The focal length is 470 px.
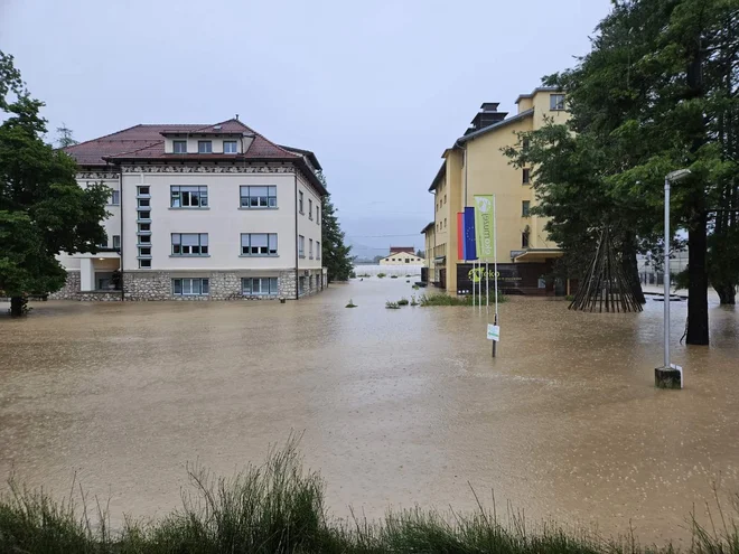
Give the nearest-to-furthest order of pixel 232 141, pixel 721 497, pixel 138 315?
pixel 721 497 < pixel 138 315 < pixel 232 141

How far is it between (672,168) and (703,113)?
2.00m

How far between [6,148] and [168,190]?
383 inches

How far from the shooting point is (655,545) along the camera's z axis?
325 cm

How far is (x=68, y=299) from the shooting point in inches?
1215

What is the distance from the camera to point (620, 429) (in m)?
5.69

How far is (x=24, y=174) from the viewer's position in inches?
827

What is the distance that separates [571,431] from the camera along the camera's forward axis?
5648 mm

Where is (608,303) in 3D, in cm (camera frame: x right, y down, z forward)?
(1061, 119, 2067)

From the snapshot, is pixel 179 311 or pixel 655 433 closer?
pixel 655 433

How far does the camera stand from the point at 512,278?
31.6 metres

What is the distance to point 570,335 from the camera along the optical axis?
531 inches

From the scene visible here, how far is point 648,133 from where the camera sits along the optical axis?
10297 millimetres

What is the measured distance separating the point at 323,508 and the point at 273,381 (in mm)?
4952

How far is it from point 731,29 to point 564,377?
8.61 metres

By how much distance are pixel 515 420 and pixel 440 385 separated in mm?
1958

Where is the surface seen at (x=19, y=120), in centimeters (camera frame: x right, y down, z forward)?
(-1578, -707, 2102)

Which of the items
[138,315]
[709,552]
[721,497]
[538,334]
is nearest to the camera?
[709,552]

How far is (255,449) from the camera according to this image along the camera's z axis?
523cm

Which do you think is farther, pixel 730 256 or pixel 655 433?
pixel 730 256

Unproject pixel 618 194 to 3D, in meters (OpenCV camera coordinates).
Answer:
(5.11, -1.70, 9.55)

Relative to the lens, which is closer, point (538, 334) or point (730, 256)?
point (730, 256)

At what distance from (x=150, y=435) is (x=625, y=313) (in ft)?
61.8
